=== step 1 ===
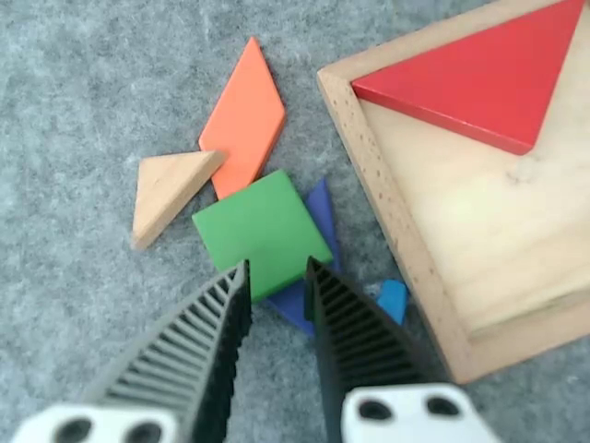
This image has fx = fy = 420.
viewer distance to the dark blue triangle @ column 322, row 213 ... 15 cm
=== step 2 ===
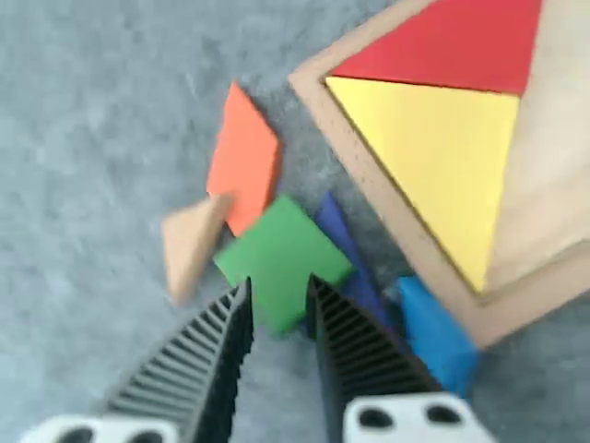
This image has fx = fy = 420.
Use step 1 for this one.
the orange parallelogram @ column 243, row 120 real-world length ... 5 cm
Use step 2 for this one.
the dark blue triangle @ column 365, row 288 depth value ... 14 cm
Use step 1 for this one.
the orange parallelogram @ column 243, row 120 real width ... 3 cm
